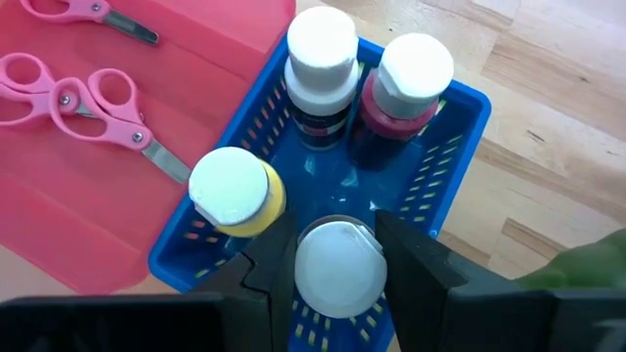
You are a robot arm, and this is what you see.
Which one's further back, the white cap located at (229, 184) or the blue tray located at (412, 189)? Of the white cap located at (229, 184) and the blue tray located at (412, 189), the camera is farther from the blue tray.
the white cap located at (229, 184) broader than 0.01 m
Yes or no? yes
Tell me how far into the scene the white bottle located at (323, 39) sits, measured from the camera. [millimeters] The distance from the camera to the white bottle located at (323, 39) is 117 mm.
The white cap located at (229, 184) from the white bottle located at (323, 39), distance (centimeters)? The white bottle located at (323, 39) lies at a distance from the white cap located at (229, 184) of about 6.3 cm.
